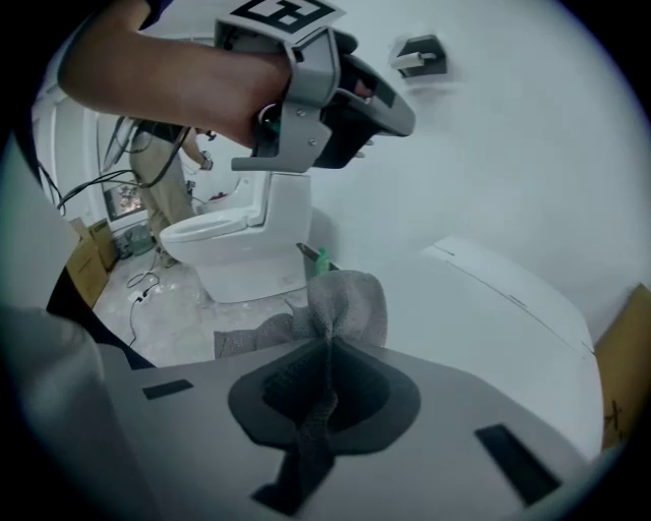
**Question:** Given 7 centimeters, is point [396, 132] nearer the camera than that? True or false?
**Answer:** false

**Question:** How far off is point [260, 258] from whoever took this picture? Use cm.
**Answer:** approx. 75.1 centimeters

**Question:** Who is nearer to the camera, point [228, 199] or point [361, 351]?
**Answer:** point [361, 351]

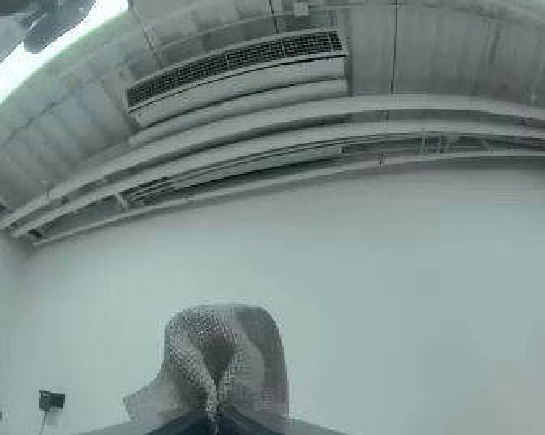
**Question:** Given 200 centimeters, is point [372, 323] nearer the camera than that? True or false?
**Answer:** true

**Question:** How far off is point [55, 91] from whoever took this picture? Use cm.
**Answer:** approx. 141.3 centimeters

**Question:** Who is nearer to the camera, point [364, 388] or point [229, 356]?
**Answer:** point [229, 356]

